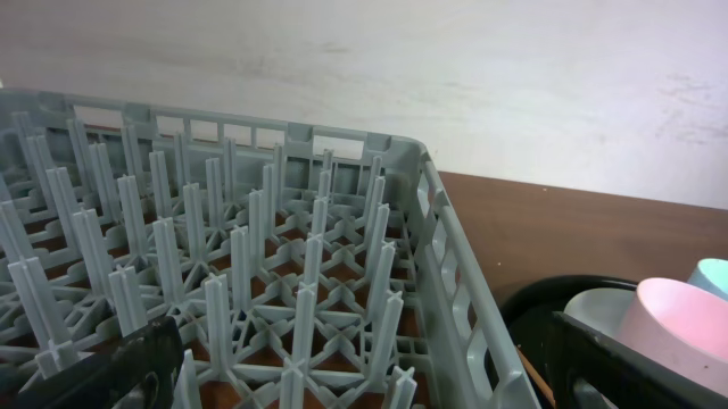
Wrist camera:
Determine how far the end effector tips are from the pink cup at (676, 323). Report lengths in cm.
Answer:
Around 29.2 cm
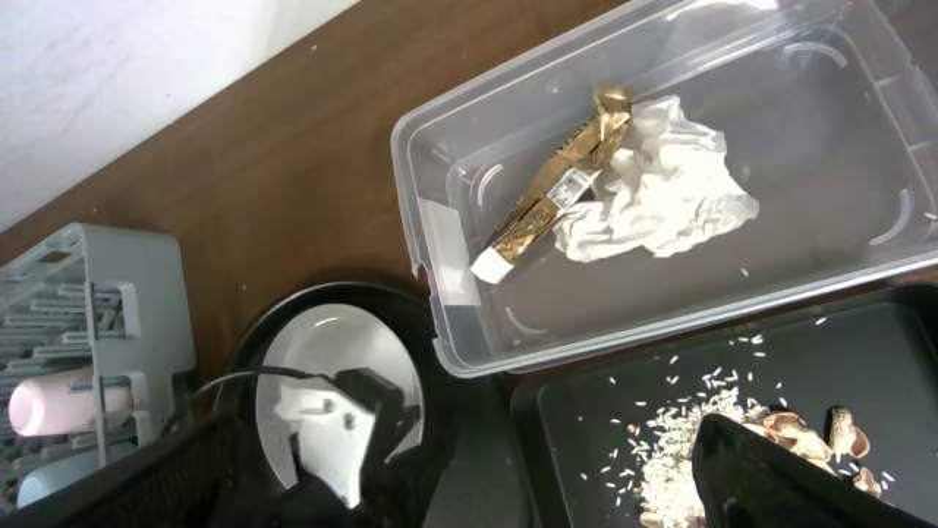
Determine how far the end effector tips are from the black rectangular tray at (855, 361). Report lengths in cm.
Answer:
Around 32.0 cm
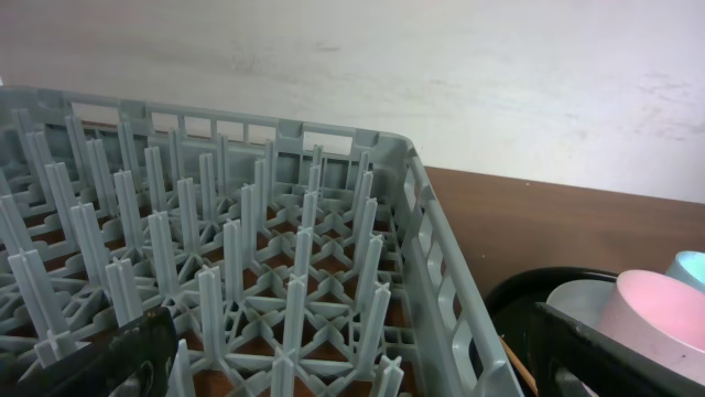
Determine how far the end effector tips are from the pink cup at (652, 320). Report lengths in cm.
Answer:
Around 28.8 cm
